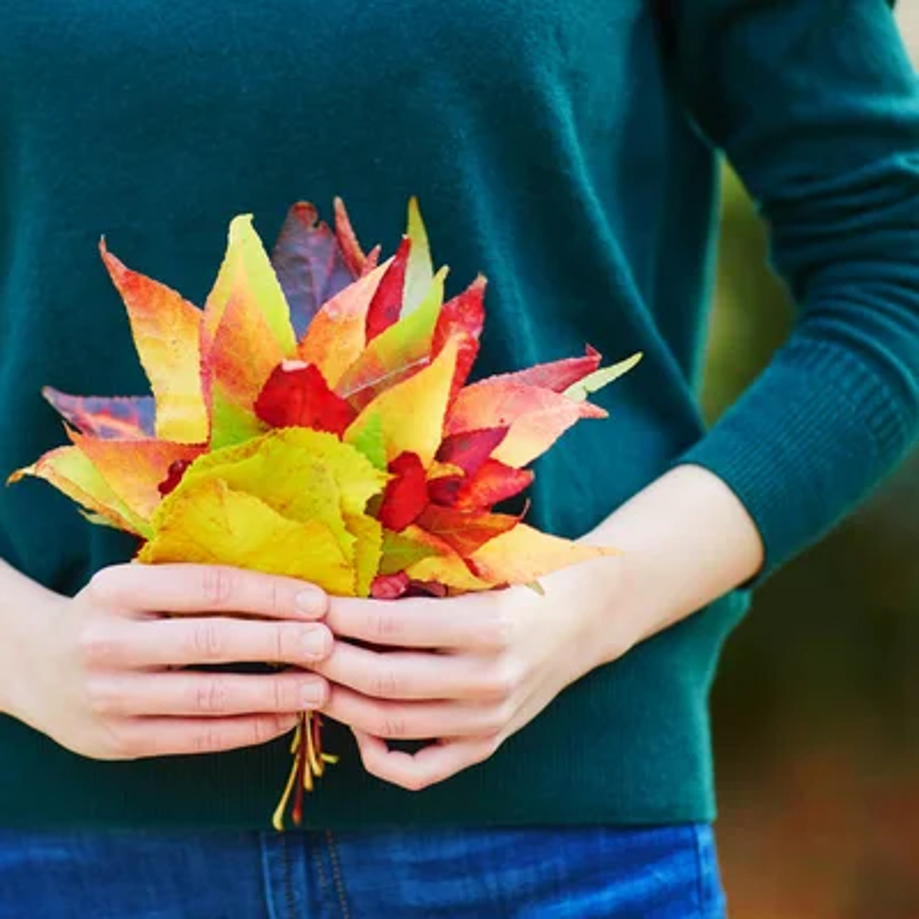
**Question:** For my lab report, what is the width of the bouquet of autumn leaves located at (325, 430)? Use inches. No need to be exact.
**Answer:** 11

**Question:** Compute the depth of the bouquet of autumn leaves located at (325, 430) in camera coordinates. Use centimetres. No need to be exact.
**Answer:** 108

